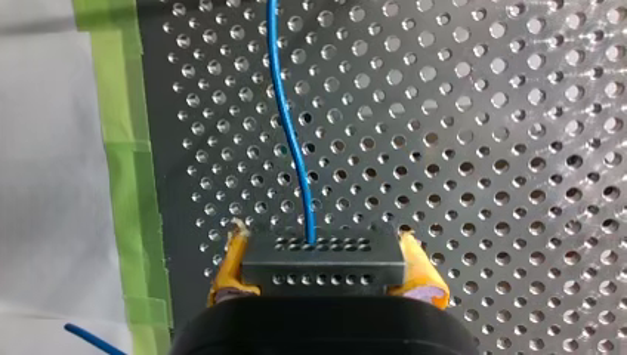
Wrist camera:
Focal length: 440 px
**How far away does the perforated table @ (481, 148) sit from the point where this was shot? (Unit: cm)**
27.8 cm

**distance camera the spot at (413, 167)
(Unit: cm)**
28.7 cm

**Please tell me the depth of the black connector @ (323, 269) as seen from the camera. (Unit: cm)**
11.1 cm

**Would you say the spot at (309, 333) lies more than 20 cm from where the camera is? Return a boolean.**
False

